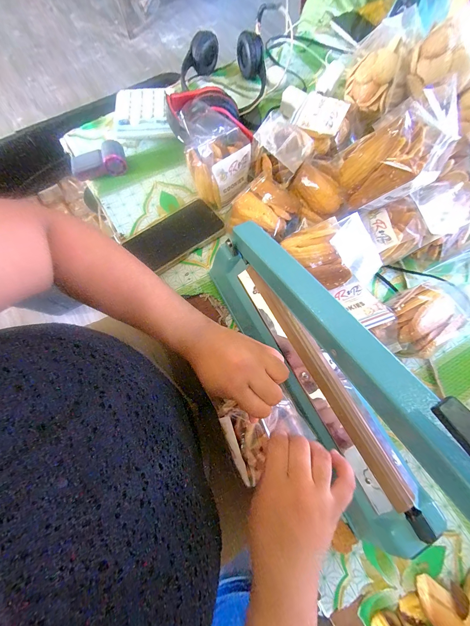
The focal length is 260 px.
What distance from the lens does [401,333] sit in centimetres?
33.8

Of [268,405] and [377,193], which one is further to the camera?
[377,193]

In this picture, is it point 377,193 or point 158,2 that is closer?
point 377,193

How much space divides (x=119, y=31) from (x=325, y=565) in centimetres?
248.4

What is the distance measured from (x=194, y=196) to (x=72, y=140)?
0.282m

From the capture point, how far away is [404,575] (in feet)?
1.014

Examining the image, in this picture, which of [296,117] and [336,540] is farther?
[296,117]

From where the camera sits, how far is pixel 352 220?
12.46 inches

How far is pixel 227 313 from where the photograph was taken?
0.405m

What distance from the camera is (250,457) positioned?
0.897 feet

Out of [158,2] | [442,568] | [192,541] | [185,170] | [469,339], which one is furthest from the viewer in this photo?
[158,2]

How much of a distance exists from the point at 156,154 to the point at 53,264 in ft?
1.210

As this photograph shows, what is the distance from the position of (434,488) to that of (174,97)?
28.18 inches

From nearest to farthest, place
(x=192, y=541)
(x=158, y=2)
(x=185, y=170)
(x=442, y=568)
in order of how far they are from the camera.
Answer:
(x=192, y=541), (x=442, y=568), (x=185, y=170), (x=158, y=2)

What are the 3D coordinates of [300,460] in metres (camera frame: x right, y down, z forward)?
(0.056, 0.125, 0.221)

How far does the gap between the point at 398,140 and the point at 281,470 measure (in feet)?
1.194

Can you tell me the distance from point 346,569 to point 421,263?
0.443 metres

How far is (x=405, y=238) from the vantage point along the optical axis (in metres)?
0.362

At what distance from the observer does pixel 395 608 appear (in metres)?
0.298

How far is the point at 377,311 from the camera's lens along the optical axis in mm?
320

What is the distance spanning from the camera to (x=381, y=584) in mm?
306

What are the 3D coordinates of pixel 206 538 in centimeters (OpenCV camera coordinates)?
(-2.5, 20.3, 23.5)

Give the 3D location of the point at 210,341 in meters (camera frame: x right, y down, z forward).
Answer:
(-0.025, 0.028, 0.263)
